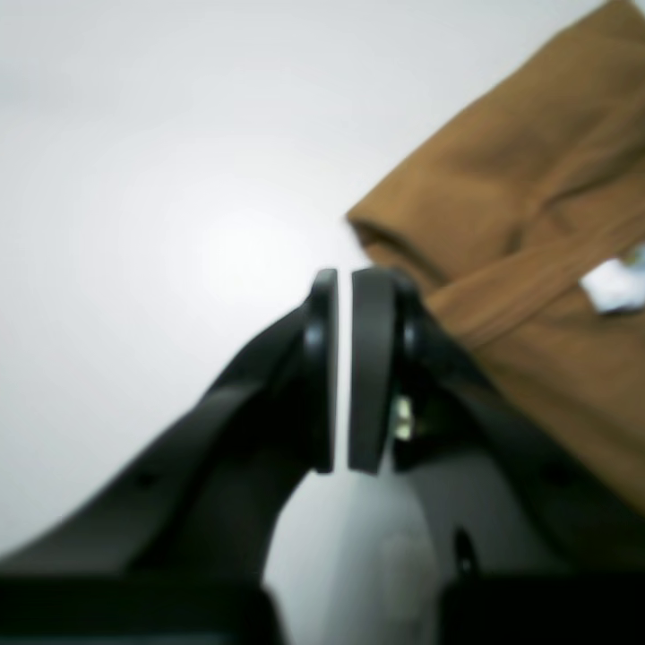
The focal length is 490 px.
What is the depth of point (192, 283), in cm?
18.0
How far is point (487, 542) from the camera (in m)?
0.069
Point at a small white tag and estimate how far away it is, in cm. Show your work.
Position in the image: (621, 283)
Opposite edges: (618, 258), (643, 308)
Apparent size = √((643 - 618)² + (308 - 258)²) = 56 px
Real size ≈ 1.8 cm
Depth = focal length × real size / apparent size = 490 × 1.8 / 56 = 15.8 cm
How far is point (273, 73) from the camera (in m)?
0.183
